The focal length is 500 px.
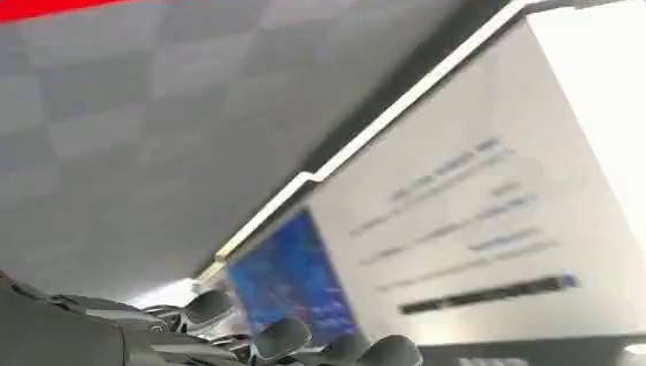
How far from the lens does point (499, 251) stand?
10.841 feet

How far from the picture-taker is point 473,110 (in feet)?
10.868

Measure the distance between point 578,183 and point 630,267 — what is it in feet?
1.653

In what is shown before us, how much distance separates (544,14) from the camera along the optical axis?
115.14 inches

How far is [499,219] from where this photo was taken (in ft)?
10.722

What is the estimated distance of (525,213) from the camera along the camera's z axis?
310.4 centimetres

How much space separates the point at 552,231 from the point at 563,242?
81 mm

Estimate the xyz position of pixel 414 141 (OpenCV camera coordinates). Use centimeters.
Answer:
(67.1, -30.4, 381.3)

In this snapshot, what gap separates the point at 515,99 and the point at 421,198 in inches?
41.80

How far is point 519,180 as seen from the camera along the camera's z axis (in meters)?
3.114

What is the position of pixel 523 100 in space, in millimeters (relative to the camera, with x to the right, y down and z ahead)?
(1151, -471, 3019)

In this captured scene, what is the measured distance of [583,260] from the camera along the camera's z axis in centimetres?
283.7

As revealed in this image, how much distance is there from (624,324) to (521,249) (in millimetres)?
678

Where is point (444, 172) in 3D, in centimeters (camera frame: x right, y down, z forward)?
(84.5, -6.8, 360.3)

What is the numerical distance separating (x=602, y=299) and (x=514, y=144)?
0.987m

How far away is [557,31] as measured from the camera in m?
2.910

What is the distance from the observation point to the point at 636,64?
9.733ft

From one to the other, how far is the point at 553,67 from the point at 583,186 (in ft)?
2.156
